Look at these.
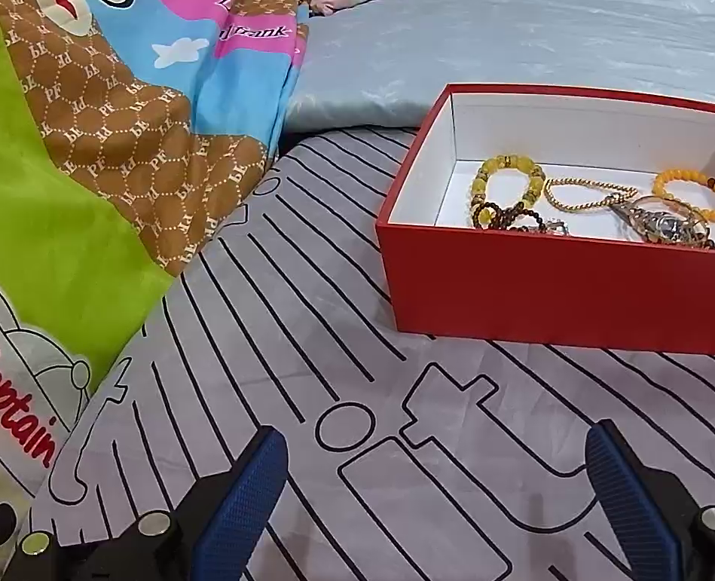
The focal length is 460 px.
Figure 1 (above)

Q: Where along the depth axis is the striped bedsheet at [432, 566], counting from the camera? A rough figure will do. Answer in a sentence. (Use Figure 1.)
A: In camera coordinates, the striped bedsheet at [432, 566] has a depth of 15 centimeters.
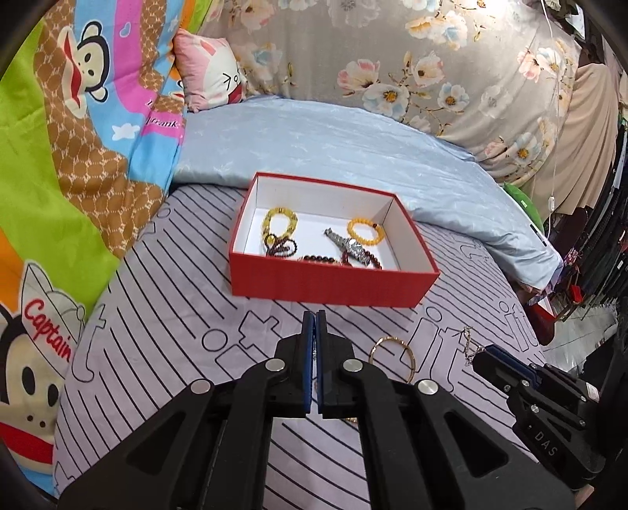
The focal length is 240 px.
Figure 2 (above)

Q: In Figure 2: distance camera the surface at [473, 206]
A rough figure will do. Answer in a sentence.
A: Seen from the camera, the surface at [473, 206] lies at a depth of 54 centimeters.
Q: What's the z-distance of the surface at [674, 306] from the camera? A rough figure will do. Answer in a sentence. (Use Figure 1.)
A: The image puts the surface at [674, 306] at a depth of 16 centimeters.
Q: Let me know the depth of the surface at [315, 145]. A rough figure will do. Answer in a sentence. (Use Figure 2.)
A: The estimated depth of the surface at [315, 145] from the camera is 56 centimeters.
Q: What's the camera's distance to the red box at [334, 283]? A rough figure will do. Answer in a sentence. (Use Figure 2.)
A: The distance between the lens and the red box at [334, 283] is 24 centimeters.
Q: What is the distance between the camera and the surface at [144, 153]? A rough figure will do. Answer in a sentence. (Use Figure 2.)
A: Relative to the camera, the surface at [144, 153] sits at a depth of 34 centimeters.
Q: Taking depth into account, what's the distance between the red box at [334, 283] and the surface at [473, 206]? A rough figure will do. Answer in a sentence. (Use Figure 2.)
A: The estimated distance from the surface at [473, 206] to the red box at [334, 283] is 53 centimeters.
